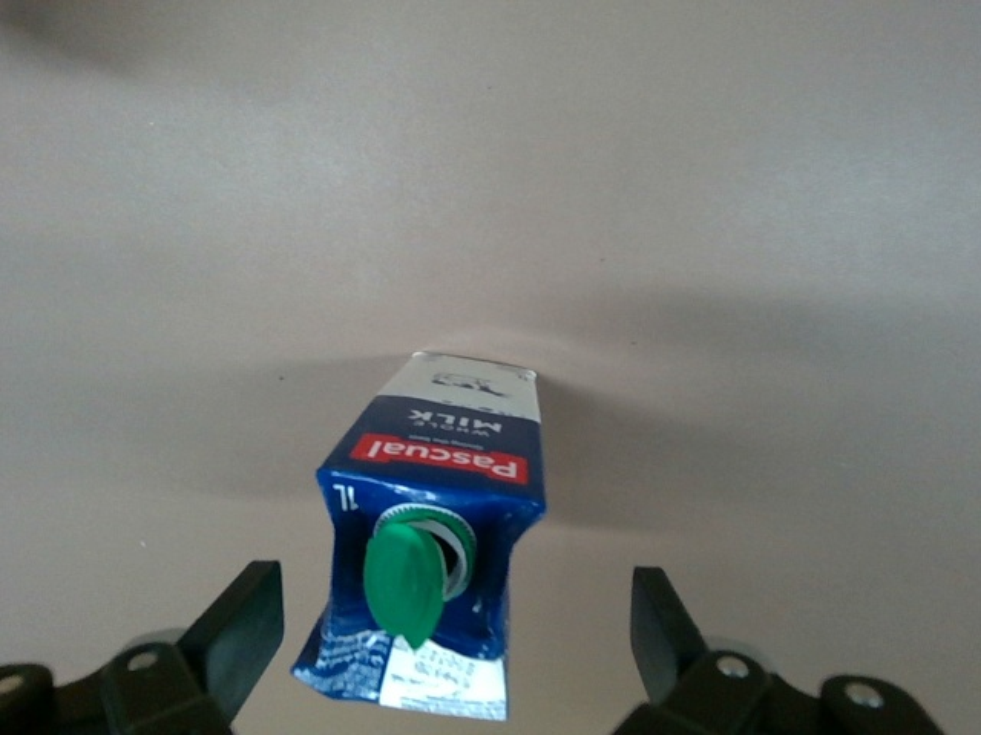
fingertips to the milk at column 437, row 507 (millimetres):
26
